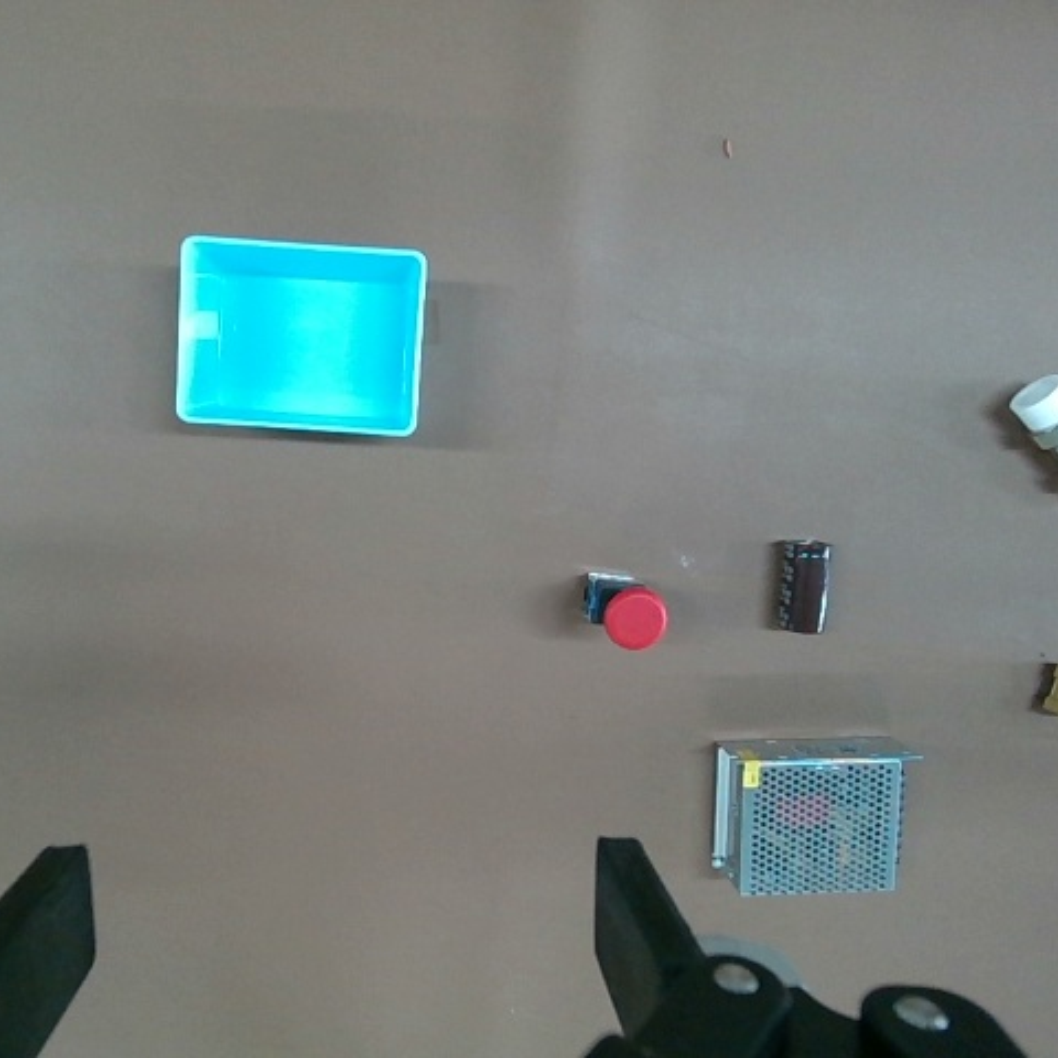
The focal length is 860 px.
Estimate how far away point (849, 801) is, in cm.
58.1
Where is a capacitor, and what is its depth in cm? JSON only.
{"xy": [805, 560], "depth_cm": 57.2}
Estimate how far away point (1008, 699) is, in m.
0.608
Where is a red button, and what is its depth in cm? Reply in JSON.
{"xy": [633, 618], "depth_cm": 52.3}
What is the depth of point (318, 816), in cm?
61.7
